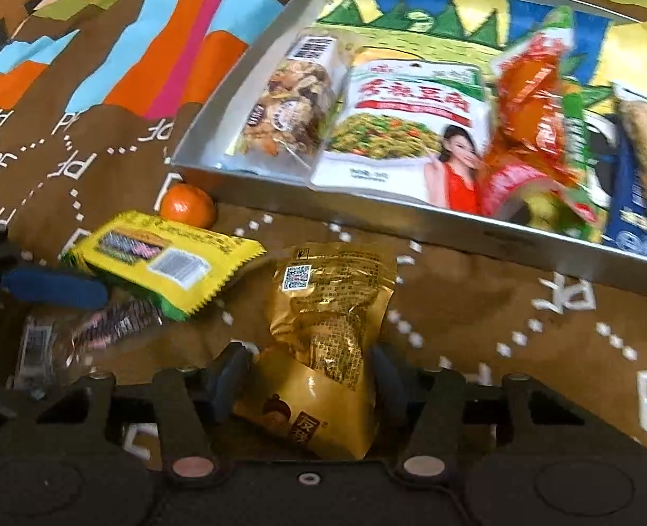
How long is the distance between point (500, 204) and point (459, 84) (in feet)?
0.40

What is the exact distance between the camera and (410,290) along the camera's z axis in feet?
0.58

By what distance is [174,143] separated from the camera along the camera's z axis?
236mm

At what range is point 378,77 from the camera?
233mm

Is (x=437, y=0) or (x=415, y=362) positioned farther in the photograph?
(x=437, y=0)

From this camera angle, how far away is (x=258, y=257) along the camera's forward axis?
0.578 feet

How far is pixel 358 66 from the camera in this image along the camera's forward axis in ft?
0.85

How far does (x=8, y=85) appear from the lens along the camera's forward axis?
278mm

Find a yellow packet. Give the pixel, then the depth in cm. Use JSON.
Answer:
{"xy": [165, 258], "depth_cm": 17.1}

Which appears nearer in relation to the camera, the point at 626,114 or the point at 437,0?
the point at 626,114

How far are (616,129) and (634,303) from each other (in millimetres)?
127

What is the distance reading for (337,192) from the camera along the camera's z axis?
174mm

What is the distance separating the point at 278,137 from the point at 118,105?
0.533 feet

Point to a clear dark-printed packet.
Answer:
[94,322]

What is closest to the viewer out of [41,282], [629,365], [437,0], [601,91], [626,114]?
[629,365]

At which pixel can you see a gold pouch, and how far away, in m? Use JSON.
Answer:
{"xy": [332, 322], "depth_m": 0.149}

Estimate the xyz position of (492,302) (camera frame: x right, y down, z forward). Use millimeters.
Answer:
(76, 18, 166)

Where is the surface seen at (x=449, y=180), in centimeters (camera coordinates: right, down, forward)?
(6.0, -3.9, 17.8)

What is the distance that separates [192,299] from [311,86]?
14.8cm

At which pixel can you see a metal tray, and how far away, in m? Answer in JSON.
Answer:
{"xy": [358, 206], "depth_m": 0.179}

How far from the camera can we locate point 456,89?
0.738 ft
